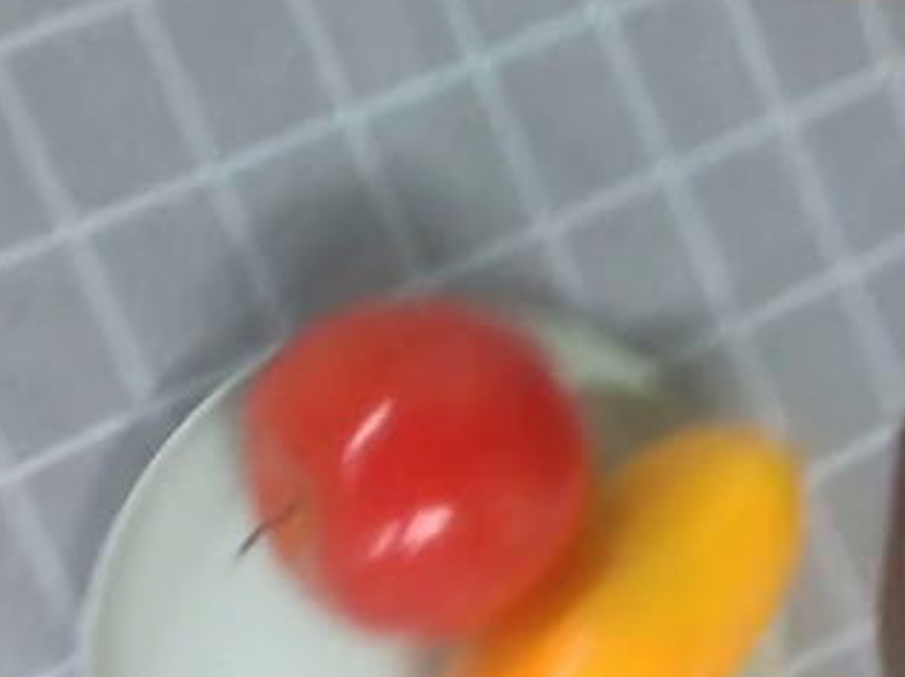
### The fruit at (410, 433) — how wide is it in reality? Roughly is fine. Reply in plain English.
Something like 7 centimetres.

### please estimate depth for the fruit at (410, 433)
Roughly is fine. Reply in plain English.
39 centimetres, roughly.

